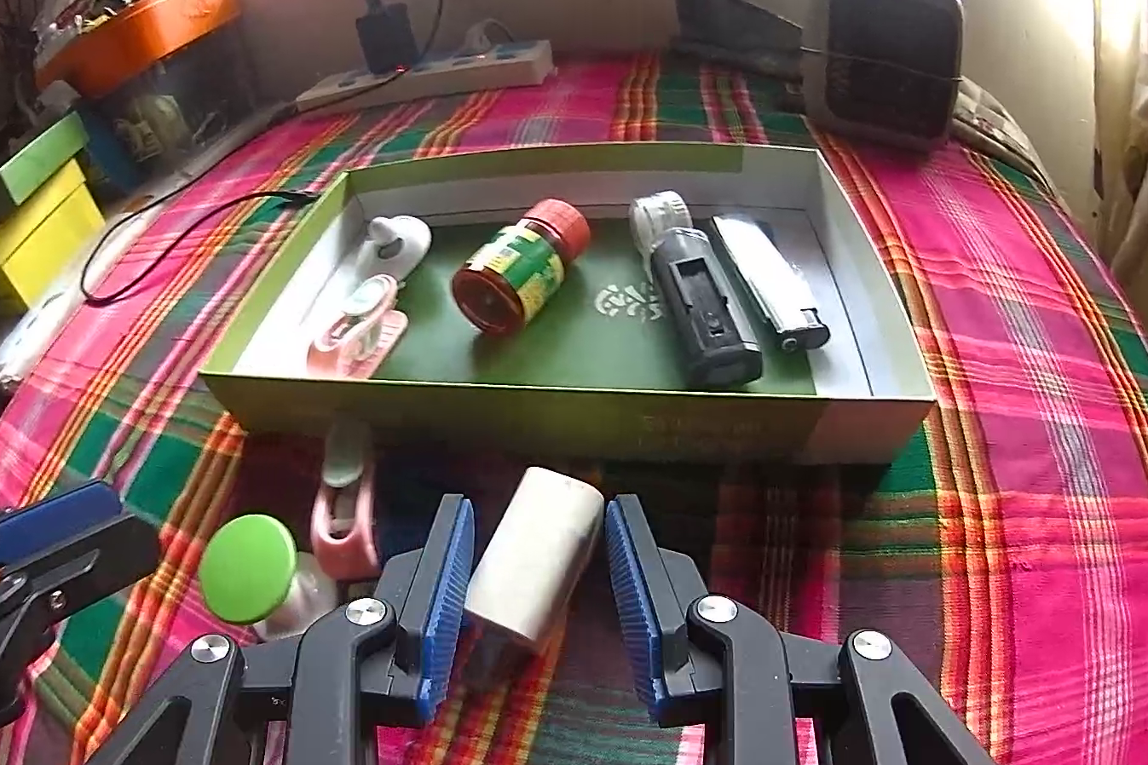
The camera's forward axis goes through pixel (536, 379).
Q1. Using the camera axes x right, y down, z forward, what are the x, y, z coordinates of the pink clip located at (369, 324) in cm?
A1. (-6.1, -2.0, 18.6)

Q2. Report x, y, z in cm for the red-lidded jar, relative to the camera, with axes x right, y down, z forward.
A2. (-0.9, -3.3, 17.9)

